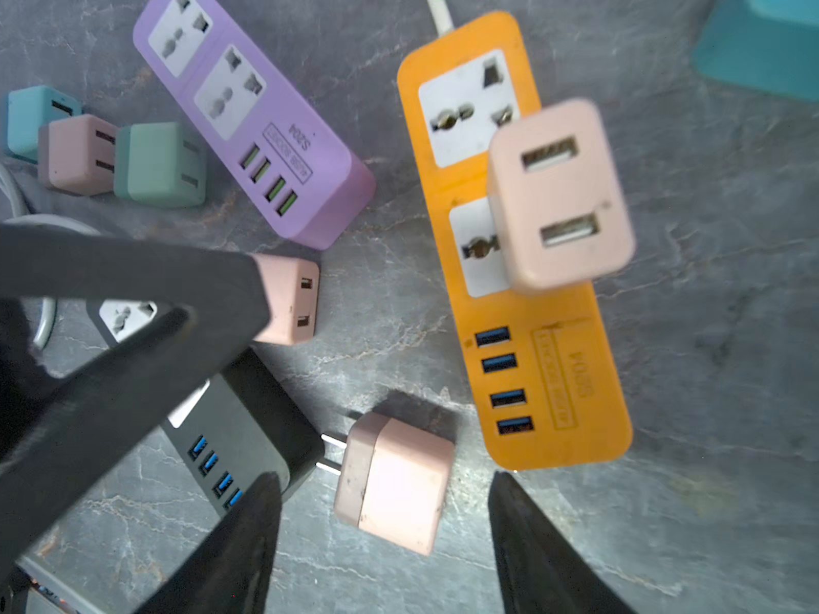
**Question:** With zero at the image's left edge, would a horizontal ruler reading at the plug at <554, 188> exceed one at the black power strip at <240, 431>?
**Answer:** yes

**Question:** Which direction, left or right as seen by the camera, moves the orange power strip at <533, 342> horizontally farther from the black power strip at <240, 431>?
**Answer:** right

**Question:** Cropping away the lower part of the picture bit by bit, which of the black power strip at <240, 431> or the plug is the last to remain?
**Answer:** the plug

